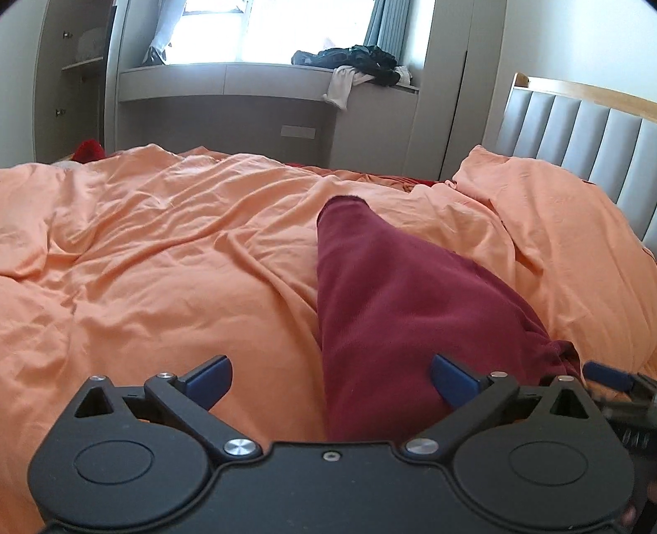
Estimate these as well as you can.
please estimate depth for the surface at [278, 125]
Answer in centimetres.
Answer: 217.5 cm
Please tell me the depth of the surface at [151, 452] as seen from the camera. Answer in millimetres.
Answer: 52 mm
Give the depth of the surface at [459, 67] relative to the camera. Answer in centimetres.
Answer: 161.9 cm
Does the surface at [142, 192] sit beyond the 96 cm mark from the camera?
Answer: no
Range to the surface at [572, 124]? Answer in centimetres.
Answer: 88.7 cm
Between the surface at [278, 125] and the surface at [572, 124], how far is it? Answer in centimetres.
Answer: 194.9 cm
